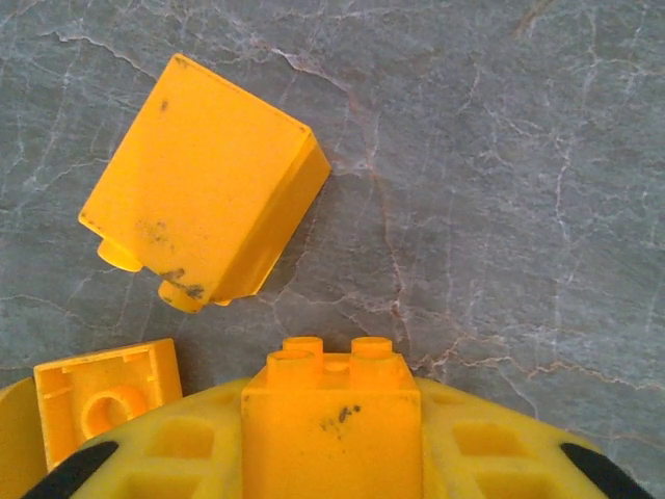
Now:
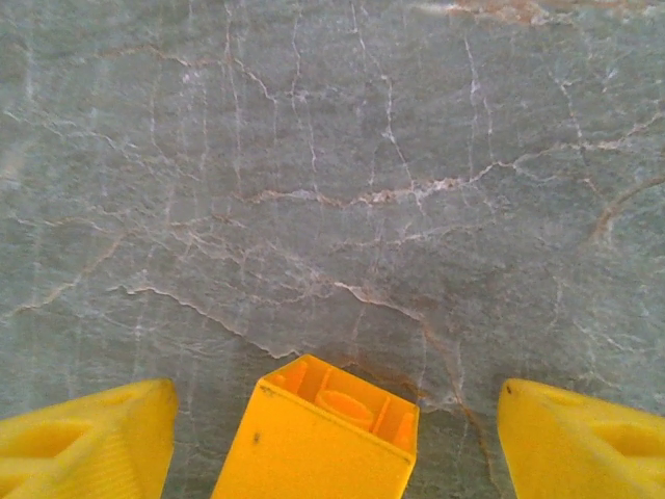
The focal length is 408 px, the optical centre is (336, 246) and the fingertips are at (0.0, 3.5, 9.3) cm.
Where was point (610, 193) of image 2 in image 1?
out of view
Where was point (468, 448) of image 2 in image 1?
[370, 210]
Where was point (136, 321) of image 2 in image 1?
[66, 69]
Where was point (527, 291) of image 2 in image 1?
[448, 75]
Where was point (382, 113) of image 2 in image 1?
out of view
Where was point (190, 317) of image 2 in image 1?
[123, 70]
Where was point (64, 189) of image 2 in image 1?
out of view
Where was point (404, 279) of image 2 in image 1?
[339, 52]
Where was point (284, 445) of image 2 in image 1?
[190, 110]
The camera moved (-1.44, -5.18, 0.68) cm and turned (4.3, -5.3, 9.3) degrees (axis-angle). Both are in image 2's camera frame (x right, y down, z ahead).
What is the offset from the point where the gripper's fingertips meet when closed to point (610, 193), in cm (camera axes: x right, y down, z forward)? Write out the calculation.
Same point in image 1: out of view, so can't triangulate
Depth: about 9.5 cm
Right of the camera = (x - centre x) * depth / focal length = (610 - 336) * 9.5 / 408 = 6.4 cm
Down from the camera = (y - centre y) * depth / focal length = (193 - 246) * 9.5 / 408 = -1.2 cm
Offset = (right, down, depth) - fingertips = (6.4, -1.2, 9.5) - (0.0, 3.5, 9.3) = (6.4, -4.7, 0.2) cm
Is that point where the fingertips would close? no
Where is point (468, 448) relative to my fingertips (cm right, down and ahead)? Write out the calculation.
Same point in image 1: (370, 210)
Lens distortion: small
Without the rotation = (370, 210) rotated by (-4.3, 5.3, -9.3) degrees = (404, 232)
Parallax in y = 232 - 448 = -216 px
Pixels from centre = 232 - 246 = -14 px
Depth = (focal length * move down - pixels from centre * move ahead) / parallax = (408 * (-5.18) - (-14) * 0.68) / (-216) = (-2113.44 - (-9.52)) / (-216) = -2103.92 / (-216) = 9.7 cm
Right of the camera = (x - centre x) * depth / focal length = (468 - 336) * 9.7 / 408 = 3.1 cm
Down from the camera = (y - centre y) * depth / focal length = (448 - 246) * 9.7 / 408 = 4.8 cm
Offset = (right, down, depth) - fingertips = (3.1, 4.8, 9.7) - (0.0, 3.5, 9.3) = (3.1, 1.3, 0.4) cm
Is that point where the fingertips would close? maybe
